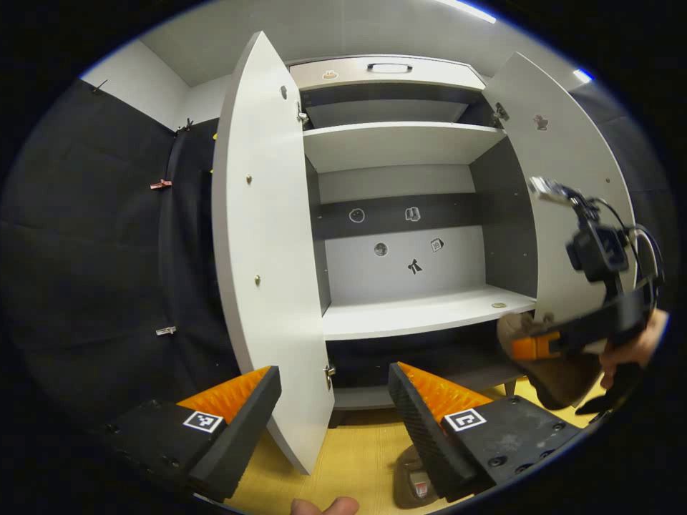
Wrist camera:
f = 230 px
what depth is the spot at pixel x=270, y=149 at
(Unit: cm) 23.6 cm.
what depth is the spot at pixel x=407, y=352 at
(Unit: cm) 61.5 cm.
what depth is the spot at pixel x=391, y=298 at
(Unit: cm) 65.9 cm.
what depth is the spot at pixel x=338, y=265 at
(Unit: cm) 69.7 cm.
